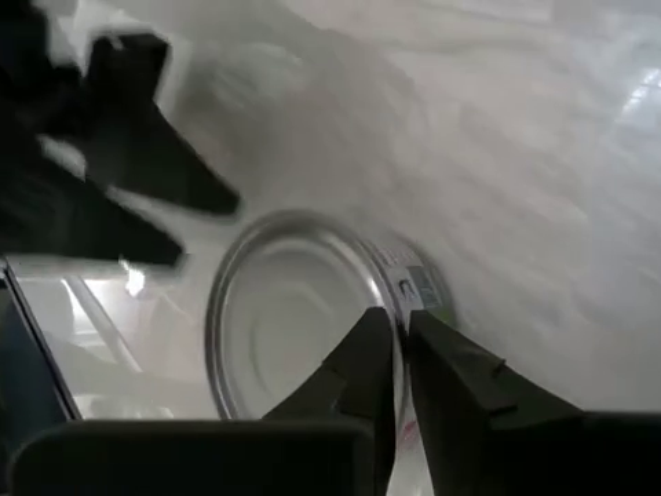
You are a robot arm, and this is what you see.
Operator: Distance of the surface at (559, 51) from the lens? No need to be exact.
Robot: 116 mm
Operator: In terms of distance from the camera, by what margin does the surface at (70, 401) exceed the surface at (97, 137)? No need to be exact.
Robot: 143 mm
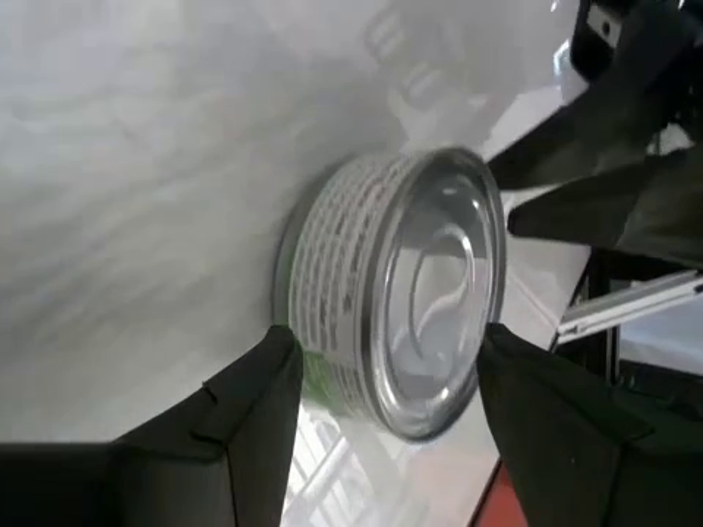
Operator: Distance of the surface at (561, 72) from the lens? No need to be exact.
Robot: 327 mm
Operator: In terms of distance from the camera, by what margin does the surface at (325, 117) exceed the surface at (237, 398)? No need to be exact.
Robot: 72 mm
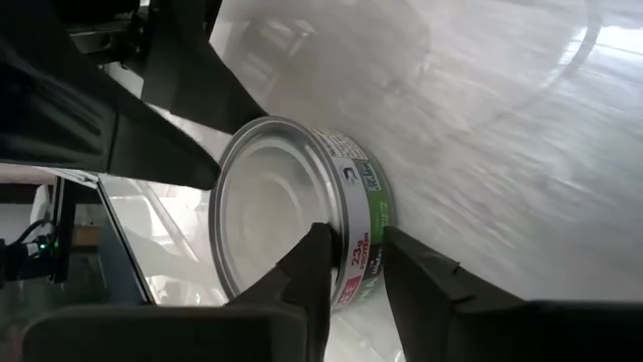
Operator: Distance of the surface at (380, 145) from the lens? No need to be exact.
Robot: 130 mm
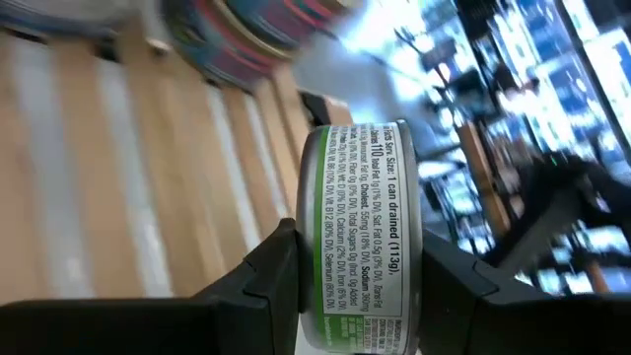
Operator: Distance of the surface at (67, 165) from the lens? No need to be exact.
Robot: 121 mm
